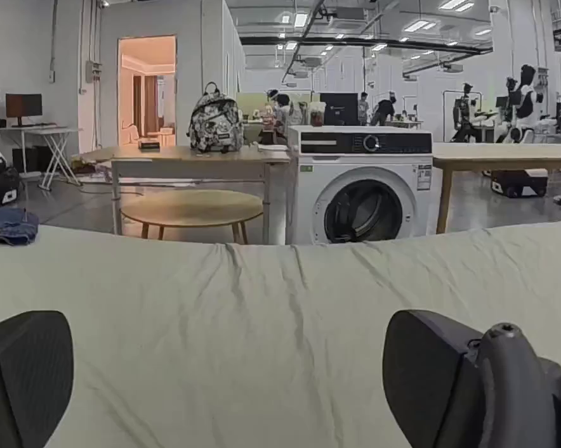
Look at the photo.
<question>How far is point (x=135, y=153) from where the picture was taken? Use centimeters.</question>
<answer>153.5</answer>
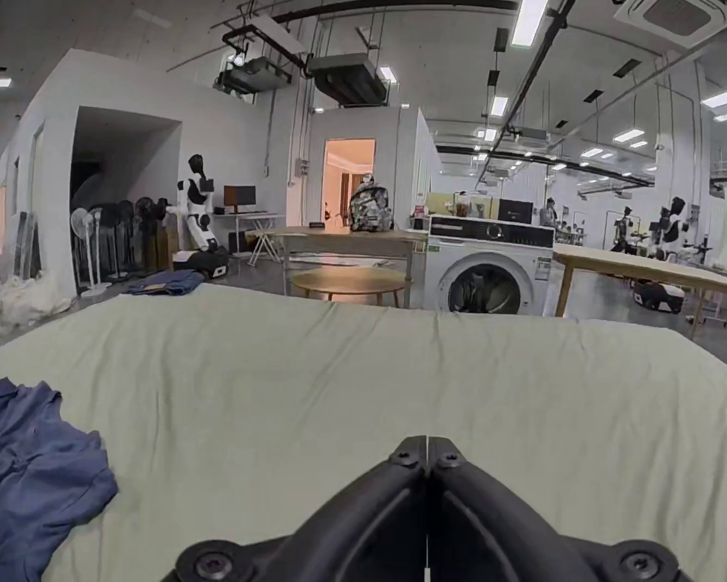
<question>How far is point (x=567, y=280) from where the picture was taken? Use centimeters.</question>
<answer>126.9</answer>
